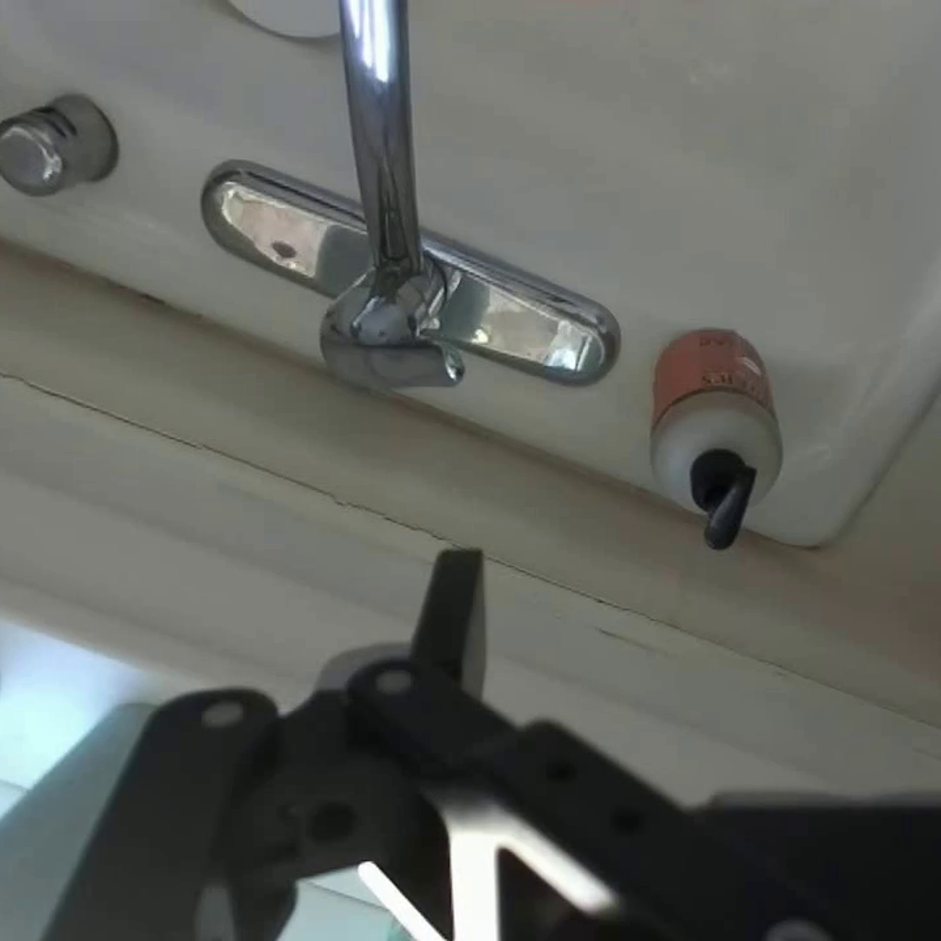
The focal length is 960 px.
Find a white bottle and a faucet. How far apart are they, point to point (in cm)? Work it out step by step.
White bottle: pixel (716, 442), depth ≈ 46.2 cm
Faucet: pixel (379, 350), depth ≈ 42.4 cm
Difference across the image ≈ 16.0 cm
Depth difference = 46.2 - 42.4 = 3.8 cm
Distance = √(difference across the image² + depth difference²) = √(16.0² + 3.8²) = 16.4 cm
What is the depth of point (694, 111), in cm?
50.9
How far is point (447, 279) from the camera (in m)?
0.56
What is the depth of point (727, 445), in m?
0.46
